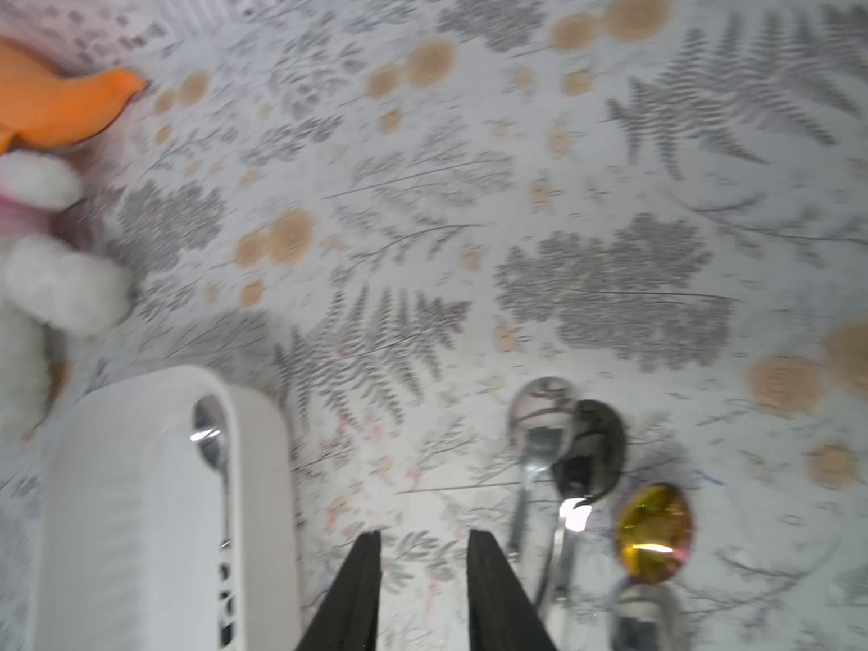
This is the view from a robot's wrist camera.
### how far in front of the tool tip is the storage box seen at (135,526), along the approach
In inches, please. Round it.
Approximately 5 inches.

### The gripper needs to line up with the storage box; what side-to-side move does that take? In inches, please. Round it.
9 inches left.

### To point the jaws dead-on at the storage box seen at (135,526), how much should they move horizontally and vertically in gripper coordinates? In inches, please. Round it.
9 inches left, 6 inches down.

